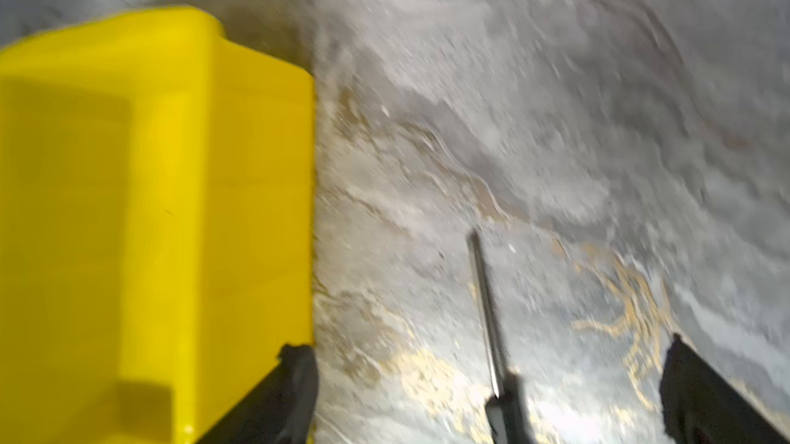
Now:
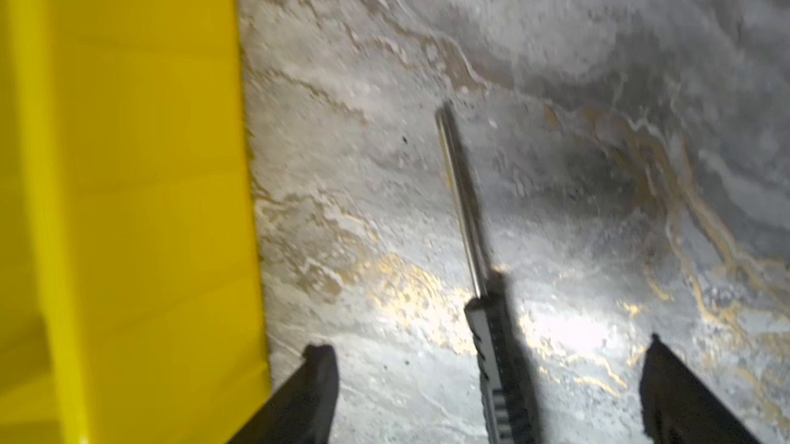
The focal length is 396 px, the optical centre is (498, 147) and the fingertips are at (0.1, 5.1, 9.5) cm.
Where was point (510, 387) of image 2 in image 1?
out of view
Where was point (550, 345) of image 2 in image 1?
[555, 441]
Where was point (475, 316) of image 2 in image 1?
[493, 411]
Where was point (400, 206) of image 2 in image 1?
[434, 310]
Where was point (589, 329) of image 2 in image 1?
[588, 430]
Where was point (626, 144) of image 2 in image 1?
[617, 275]
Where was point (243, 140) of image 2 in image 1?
[310, 243]
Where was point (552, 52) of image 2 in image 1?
[560, 197]
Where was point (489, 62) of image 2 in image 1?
[511, 199]
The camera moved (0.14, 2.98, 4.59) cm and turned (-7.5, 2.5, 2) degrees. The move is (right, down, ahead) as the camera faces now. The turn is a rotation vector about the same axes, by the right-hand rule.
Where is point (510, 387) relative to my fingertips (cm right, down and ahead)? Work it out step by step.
In image 1: out of view, so can't triangulate
Estimated depth ≈ 15.3 cm
Right of the camera ≈ 0.5 cm
Down from the camera ≈ 8.6 cm
Offset = (right, down, depth) − fingertips = (0.5, 8.6, 15.3) − (0.1, 5.1, 9.5) = (0.4, 3.5, 5.8) cm
Would closing now pinch that exact spot? no
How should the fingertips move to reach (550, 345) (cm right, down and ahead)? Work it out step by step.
In image 1: (555, 441)
Lens distortion: small, but non-square pixels can throw off triangulation
Estimated depth ≈ 15.7 cm
Right of the camera ≈ 2.1 cm
Down from the camera ≈ 7.3 cm
Offset = (right, down, depth) − fingertips = (2.1, 7.3, 15.7) − (0.1, 5.1, 9.5) = (2.0, 2.2, 6.2) cm
Would closing now pinch that exact spot? no
